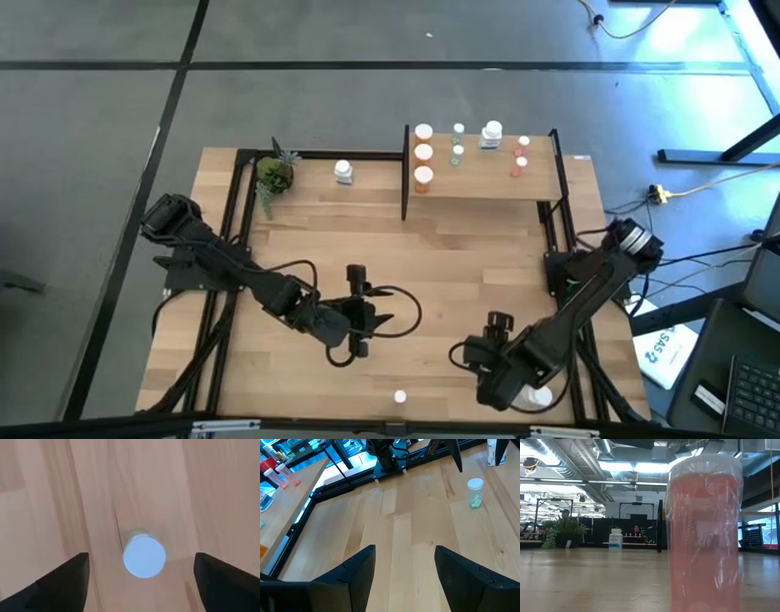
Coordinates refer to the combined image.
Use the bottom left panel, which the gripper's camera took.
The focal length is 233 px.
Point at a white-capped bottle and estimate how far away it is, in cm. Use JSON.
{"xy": [144, 555], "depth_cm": 14.5}
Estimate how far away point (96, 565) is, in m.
0.21
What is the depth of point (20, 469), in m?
0.20
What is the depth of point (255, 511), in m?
0.20
